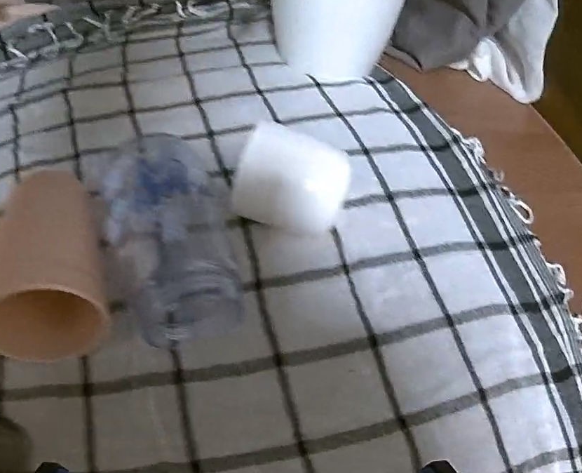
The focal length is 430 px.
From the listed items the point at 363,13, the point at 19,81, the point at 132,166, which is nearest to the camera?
the point at 132,166

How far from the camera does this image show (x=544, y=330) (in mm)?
276

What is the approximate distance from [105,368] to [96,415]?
0.029m

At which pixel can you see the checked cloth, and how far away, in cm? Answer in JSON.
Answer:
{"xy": [378, 353], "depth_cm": 25.1}

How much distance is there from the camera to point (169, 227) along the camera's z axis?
0.695ft

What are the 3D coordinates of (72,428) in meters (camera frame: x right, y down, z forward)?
(-0.122, 0.103, 0.201)

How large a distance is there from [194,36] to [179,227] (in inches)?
14.36

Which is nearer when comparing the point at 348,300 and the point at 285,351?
the point at 285,351

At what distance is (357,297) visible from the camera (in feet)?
0.898

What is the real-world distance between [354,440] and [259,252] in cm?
13.4

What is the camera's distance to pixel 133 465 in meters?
0.194

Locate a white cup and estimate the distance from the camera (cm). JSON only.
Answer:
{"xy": [290, 186], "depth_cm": 25.9}

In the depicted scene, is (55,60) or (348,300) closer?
(348,300)

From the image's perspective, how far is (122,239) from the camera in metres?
0.215

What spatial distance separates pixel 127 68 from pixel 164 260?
32.1 cm

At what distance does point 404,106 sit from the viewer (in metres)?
0.416

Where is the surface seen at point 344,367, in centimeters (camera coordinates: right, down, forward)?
(3.2, 7.5, 24.3)

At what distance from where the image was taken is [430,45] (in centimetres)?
47.1

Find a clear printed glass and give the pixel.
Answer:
(174, 234)

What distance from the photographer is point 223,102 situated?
0.392 metres

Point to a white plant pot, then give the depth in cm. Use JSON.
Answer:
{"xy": [336, 2], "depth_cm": 36.0}
